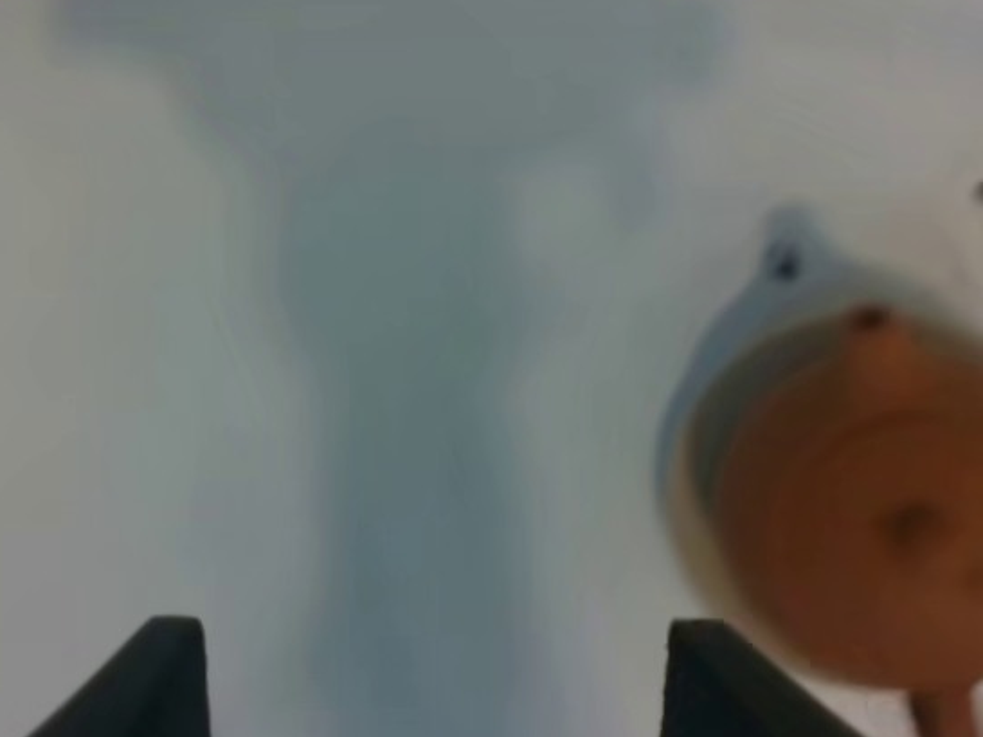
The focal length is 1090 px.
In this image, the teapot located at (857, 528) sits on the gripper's right.
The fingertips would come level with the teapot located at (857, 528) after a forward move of 11.4cm.
